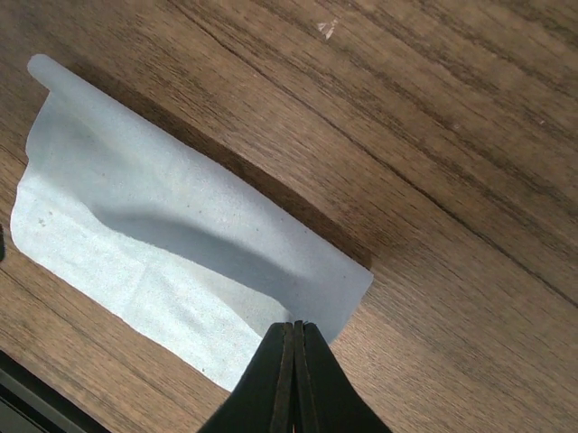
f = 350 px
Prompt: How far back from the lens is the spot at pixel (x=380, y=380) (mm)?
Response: Estimated at 133 millimetres.

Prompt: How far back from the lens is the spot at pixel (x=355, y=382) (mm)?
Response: Estimated at 135 millimetres.

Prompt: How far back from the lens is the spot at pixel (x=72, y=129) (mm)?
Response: Estimated at 131 millimetres.

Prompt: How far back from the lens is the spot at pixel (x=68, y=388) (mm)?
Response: Estimated at 169 millimetres.

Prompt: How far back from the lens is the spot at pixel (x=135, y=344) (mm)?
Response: Estimated at 153 millimetres.

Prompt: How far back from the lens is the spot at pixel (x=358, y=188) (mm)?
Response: Estimated at 116 millimetres.

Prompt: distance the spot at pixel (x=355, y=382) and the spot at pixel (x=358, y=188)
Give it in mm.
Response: 76 millimetres

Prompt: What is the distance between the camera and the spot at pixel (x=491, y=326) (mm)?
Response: Looks like 119 millimetres.

